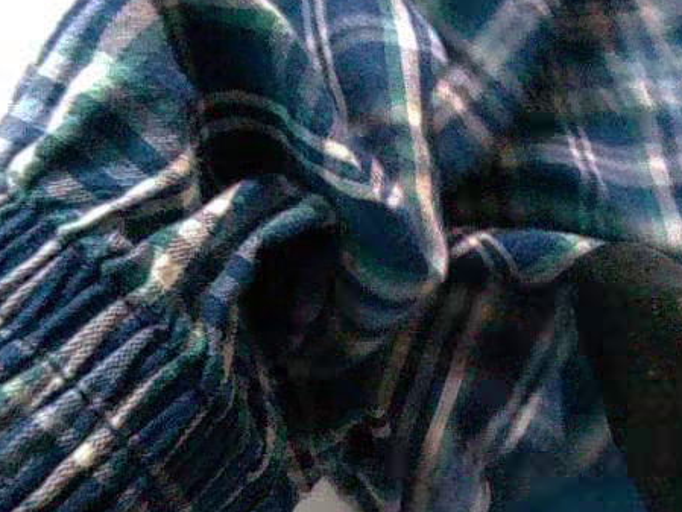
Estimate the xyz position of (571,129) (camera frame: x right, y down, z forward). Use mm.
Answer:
(43, -23, 114)

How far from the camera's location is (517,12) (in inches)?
4.05

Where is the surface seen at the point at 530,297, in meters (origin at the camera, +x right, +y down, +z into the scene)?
(0.032, 0.007, 0.103)

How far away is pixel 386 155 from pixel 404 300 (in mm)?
21

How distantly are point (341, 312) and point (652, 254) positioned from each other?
0.045m

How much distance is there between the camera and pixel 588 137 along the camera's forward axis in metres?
0.113

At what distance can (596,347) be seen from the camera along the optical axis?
0.292 feet

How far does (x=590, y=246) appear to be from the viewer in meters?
0.098

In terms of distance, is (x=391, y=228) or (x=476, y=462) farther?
(x=476, y=462)

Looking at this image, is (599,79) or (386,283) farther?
(599,79)

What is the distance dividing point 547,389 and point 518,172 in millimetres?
39

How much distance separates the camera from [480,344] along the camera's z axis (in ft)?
0.348

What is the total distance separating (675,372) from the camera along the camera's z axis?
7.3 centimetres

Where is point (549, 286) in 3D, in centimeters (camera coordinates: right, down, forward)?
(3.4, 0.5, 10.1)

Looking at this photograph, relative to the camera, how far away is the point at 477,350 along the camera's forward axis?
0.106 meters

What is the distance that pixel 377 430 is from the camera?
10.6 cm

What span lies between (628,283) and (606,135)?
4.0cm

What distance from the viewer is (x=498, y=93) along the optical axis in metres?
0.105

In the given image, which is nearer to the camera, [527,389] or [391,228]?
[391,228]

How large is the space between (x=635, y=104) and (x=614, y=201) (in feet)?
0.068

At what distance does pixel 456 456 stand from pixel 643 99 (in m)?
0.074
